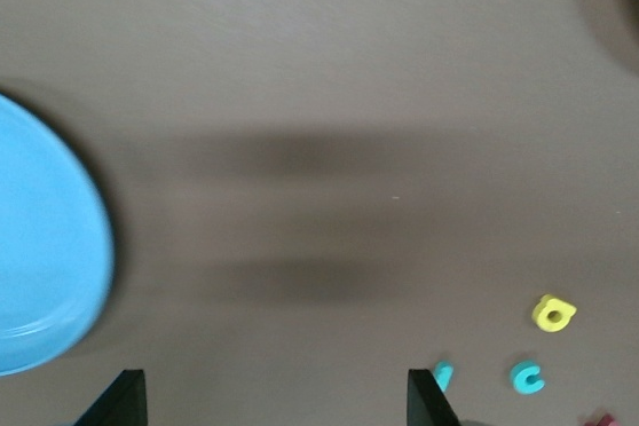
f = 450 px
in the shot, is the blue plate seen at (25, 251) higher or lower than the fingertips Higher
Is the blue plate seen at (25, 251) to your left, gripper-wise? Yes
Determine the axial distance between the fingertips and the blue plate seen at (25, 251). 12.8 centimeters
